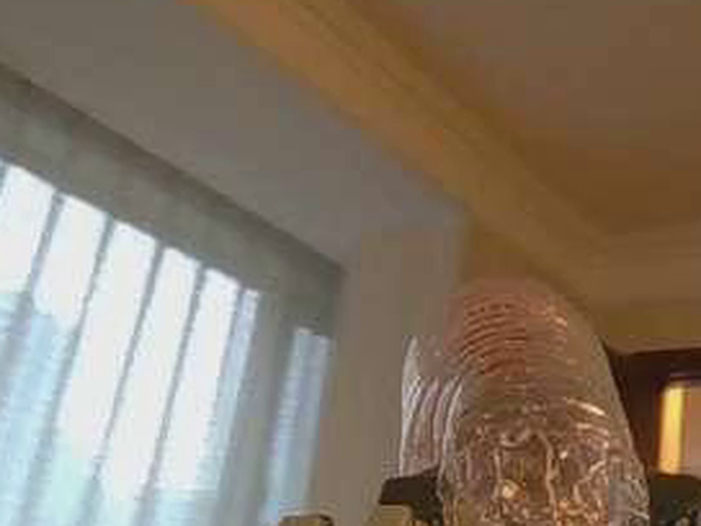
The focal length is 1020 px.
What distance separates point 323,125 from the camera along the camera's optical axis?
7.545ft

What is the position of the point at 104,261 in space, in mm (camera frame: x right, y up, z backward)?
(-594, 2, -2596)

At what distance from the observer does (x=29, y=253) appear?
8.049 ft

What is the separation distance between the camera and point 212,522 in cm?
270.6

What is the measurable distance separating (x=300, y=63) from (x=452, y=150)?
1.718ft

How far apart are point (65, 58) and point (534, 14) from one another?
0.996m

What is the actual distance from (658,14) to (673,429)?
1.353 m

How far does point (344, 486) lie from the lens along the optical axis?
8.328ft

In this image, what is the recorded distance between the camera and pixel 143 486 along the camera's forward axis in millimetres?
2565

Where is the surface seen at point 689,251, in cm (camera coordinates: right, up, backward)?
(101.1, 3.3, -293.2)

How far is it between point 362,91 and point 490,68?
31.1 centimetres

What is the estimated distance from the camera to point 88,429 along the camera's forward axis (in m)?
2.488

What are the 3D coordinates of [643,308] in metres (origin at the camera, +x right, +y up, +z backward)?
(0.886, -0.138, -2.995)

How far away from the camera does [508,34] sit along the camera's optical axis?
221.1cm

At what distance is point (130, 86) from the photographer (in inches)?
90.12

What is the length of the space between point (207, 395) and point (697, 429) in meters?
1.392

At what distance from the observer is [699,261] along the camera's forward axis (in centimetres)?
290.8
